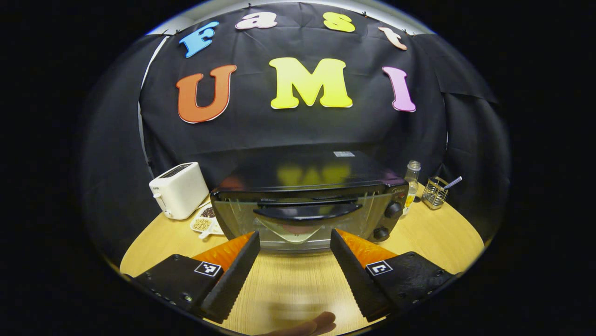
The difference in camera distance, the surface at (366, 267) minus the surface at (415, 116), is -42 centimetres.
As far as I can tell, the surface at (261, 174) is 25 centimetres from the camera.
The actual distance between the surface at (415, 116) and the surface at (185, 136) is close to 105 centimetres.
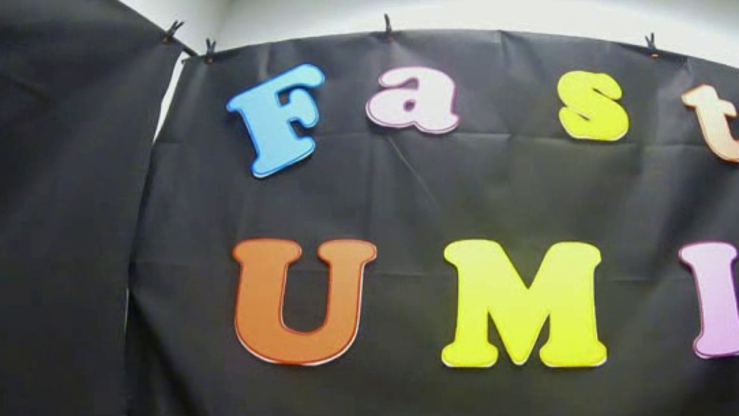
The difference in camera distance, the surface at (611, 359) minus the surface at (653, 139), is -22 centimetres.
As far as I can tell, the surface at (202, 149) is 102 centimetres from the camera.
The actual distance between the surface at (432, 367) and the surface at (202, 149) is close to 78 centimetres.
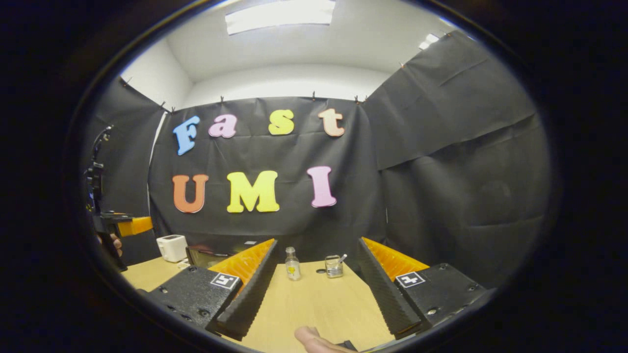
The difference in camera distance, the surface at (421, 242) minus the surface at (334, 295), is 25 centimetres.
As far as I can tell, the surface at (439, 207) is 62 centimetres from the camera.
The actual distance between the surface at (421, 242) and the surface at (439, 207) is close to 27 centimetres.
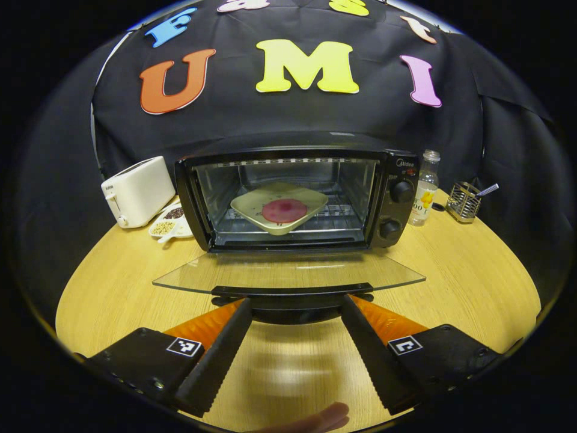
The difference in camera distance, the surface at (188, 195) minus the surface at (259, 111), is -27 centimetres.
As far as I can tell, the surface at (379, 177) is 21 centimetres from the camera.
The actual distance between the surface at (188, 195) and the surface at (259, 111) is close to 42 centimetres.
